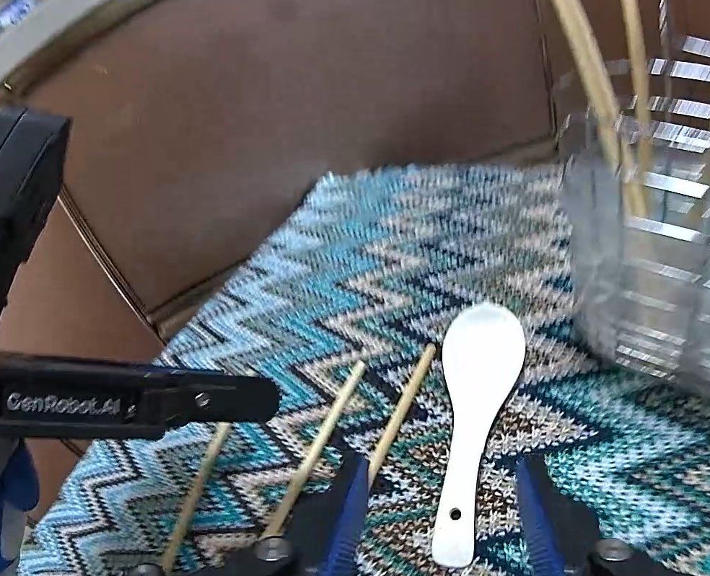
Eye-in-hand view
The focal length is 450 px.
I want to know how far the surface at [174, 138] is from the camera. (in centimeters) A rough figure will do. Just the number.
42

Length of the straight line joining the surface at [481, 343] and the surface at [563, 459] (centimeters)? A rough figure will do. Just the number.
7

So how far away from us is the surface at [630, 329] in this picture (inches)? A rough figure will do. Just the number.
7

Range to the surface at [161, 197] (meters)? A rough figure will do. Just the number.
0.45

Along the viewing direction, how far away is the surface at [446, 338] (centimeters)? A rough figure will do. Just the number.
23

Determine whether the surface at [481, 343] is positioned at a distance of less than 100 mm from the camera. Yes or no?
no

